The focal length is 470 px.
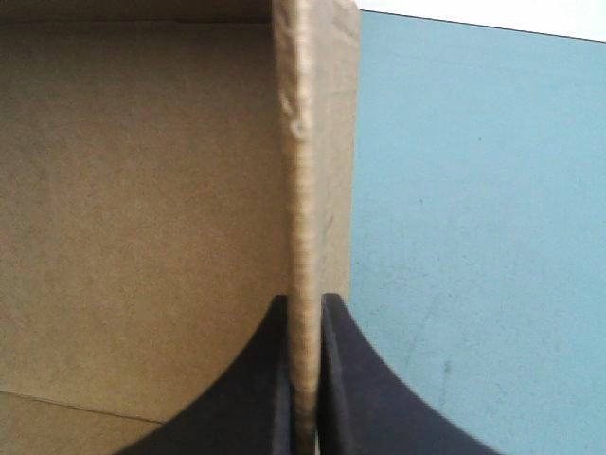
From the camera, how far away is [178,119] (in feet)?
0.610

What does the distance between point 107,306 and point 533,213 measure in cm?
36.7

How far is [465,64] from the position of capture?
0.490m

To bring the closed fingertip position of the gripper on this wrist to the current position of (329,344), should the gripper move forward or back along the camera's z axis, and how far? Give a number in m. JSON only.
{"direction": "back", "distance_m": 0.030}

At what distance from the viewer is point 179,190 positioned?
19.3cm

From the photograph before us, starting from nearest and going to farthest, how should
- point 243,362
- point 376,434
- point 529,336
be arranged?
point 376,434 → point 243,362 → point 529,336

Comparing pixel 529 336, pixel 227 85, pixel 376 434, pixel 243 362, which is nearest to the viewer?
pixel 376 434

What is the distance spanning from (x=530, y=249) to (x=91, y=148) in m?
0.366

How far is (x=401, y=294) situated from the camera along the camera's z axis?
0.406m

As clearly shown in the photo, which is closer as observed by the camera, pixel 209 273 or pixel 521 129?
pixel 209 273

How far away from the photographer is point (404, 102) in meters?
0.478

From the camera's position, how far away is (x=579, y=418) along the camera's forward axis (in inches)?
14.24

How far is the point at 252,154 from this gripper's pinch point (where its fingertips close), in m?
0.083

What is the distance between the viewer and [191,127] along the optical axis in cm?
18.6

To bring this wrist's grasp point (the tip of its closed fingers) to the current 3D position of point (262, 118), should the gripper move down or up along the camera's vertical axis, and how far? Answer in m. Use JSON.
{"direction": "up", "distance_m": 0.066}

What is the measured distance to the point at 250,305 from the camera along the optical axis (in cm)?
19.9

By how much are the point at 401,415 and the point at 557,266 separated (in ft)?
1.294

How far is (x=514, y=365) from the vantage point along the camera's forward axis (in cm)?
37.9

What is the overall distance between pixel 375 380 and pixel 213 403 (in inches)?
1.07

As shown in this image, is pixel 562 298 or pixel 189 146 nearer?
pixel 189 146

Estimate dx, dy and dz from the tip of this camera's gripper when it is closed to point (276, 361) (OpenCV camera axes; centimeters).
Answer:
(-0.6, -0.4, -3.6)

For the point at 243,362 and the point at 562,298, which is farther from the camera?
the point at 562,298

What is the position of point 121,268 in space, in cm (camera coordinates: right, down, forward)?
(-7.9, 2.8, 20.6)

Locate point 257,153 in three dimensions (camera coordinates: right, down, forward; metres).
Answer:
(-0.018, -0.021, 0.184)

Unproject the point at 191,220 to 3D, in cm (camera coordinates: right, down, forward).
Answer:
(-4.6, 0.6, 19.5)

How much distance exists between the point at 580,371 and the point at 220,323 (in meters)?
0.318

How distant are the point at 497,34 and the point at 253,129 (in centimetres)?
42.0
